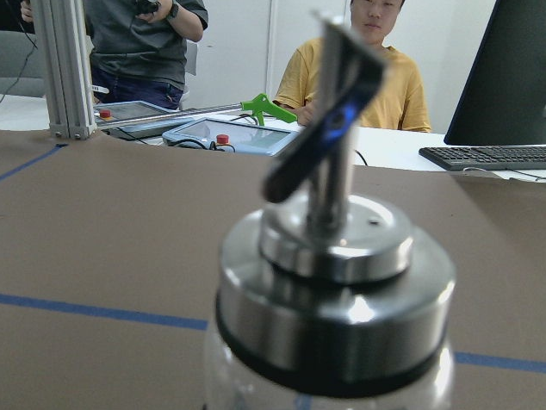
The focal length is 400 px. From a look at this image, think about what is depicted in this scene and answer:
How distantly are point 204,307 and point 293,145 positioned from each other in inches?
8.34

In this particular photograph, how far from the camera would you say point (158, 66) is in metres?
1.614

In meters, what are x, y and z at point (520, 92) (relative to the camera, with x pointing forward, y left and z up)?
(0.647, -0.404, 0.183)

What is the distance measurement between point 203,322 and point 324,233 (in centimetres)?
17.8

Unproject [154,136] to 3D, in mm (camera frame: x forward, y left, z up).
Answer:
(1030, 306, 177)

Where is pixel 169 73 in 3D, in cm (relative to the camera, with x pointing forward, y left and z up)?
(164.2, 42.8, 54.2)

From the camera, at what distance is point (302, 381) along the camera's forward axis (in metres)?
0.146

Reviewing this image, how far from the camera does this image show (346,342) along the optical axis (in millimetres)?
139

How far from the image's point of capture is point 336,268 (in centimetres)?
14.5

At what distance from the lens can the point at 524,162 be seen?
1005 mm

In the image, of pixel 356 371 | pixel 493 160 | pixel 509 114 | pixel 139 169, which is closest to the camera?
pixel 356 371

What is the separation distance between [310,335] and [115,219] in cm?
34.6

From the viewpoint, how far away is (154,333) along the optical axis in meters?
0.285

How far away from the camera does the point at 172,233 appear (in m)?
0.412

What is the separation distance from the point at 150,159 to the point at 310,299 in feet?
1.680

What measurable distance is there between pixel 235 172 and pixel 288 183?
1.485 ft

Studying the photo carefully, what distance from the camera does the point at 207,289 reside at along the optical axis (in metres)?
0.333

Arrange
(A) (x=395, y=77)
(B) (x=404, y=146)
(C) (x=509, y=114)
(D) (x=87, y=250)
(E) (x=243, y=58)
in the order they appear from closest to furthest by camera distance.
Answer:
(D) (x=87, y=250), (C) (x=509, y=114), (B) (x=404, y=146), (A) (x=395, y=77), (E) (x=243, y=58)

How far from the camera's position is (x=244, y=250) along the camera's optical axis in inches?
6.61

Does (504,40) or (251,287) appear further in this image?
(504,40)

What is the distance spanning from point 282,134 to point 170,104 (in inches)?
31.76

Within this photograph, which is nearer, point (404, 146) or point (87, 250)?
point (87, 250)

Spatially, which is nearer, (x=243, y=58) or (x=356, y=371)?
(x=356, y=371)
